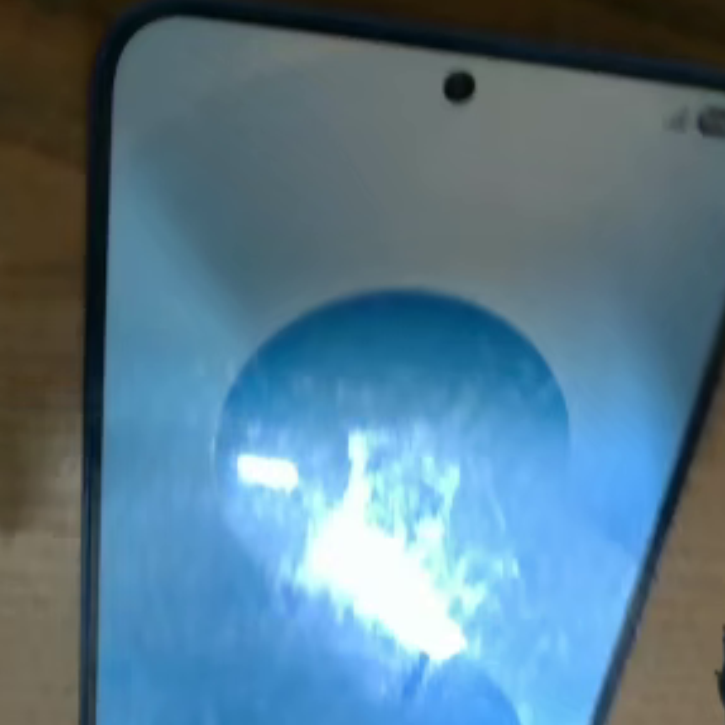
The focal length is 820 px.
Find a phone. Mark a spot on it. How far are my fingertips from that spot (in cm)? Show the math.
Where the fingertips would meet: pixel (337, 637), depth ≈ 9.5 cm
Phone: pixel (430, 221), depth ≈ 9.8 cm
Ahead = object depth - fingertip depth = 9.8 - 9.5 = 0.3 cm
Right of the fingertips ≈ 1.1 cm
Down from the fingertips ≈ -4.9 cm
Distance = sqrt(ahead^2 + right^2 + down^2) = sqrt(0.3^2 + 1.1^2 + (-4.9)^2) = 5.0 cm
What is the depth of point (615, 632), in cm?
12.2
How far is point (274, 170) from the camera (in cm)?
9.4
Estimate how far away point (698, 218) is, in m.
0.100
